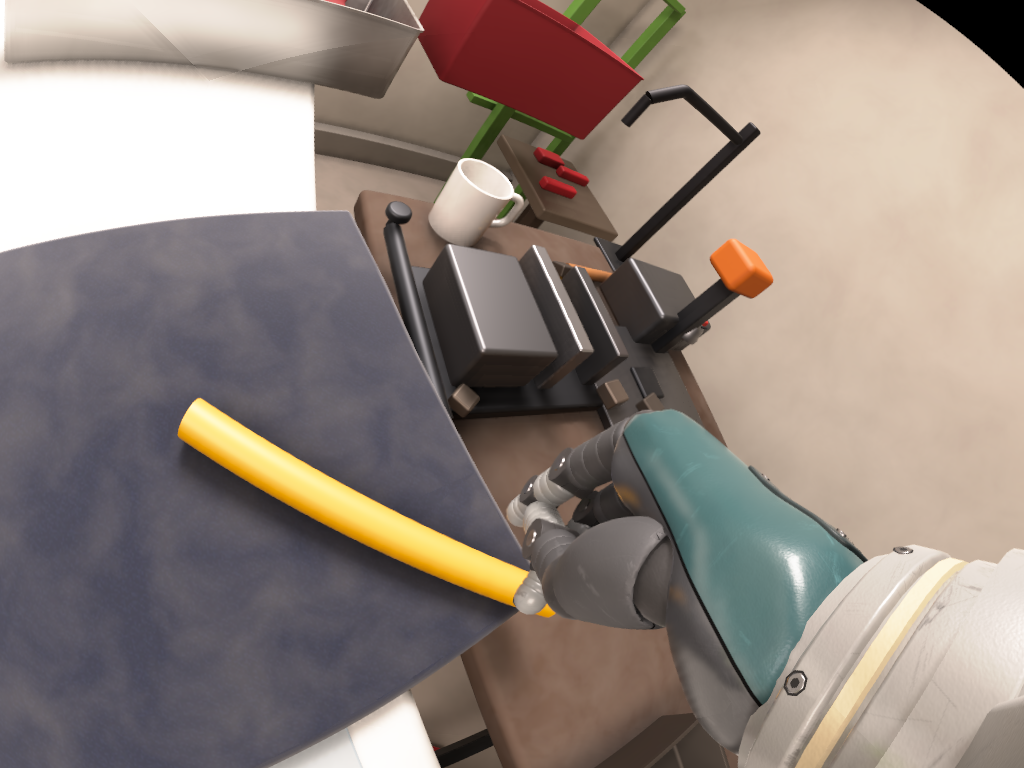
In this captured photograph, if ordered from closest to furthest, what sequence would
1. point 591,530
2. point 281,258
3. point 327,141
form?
point 591,530 < point 281,258 < point 327,141

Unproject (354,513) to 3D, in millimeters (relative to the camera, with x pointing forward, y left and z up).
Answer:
(230, 87, -71)

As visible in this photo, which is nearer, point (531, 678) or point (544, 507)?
point (544, 507)

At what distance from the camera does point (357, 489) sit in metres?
0.264

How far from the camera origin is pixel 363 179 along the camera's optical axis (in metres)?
1.639

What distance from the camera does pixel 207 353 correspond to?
0.242 metres

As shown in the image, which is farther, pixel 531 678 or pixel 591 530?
pixel 531 678

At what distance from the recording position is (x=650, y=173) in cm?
144.7

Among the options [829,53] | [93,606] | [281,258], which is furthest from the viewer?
[829,53]

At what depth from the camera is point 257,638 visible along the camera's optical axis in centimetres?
18.2

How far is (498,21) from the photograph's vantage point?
0.634 metres

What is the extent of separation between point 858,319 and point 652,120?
3.358 ft

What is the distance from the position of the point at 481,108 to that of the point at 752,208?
121.6cm

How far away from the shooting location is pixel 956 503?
0.693 m

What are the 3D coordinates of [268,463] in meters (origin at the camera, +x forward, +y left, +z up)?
(0.213, 0.130, -0.042)

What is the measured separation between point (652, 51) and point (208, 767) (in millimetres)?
2077

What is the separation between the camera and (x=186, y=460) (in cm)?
20.6

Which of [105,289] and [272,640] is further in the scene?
[105,289]

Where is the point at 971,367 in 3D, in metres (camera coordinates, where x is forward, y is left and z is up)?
(0.677, -1.113, 0.040)

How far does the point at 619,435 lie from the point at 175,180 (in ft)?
1.423

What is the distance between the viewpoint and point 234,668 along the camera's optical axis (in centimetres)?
16.6

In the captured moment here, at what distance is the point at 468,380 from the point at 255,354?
194 millimetres

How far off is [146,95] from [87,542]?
0.498m
